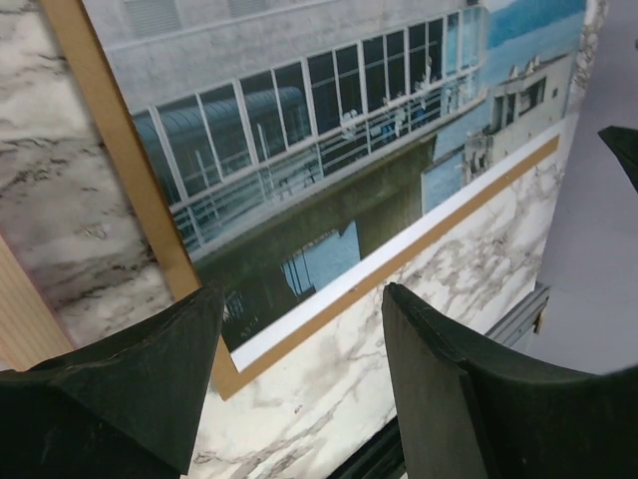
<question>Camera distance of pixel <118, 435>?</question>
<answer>Roughly 2.8 in.</answer>
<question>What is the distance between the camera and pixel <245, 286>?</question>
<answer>Roughly 7.7 in.</answer>
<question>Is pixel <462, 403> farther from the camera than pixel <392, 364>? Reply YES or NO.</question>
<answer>NO.</answer>
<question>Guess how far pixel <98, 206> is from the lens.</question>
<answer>Roughly 5.5 in.</answer>
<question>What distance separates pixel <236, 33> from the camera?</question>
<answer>Roughly 5.9 in.</answer>
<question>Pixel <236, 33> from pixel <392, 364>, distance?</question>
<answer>Roughly 5.3 in.</answer>
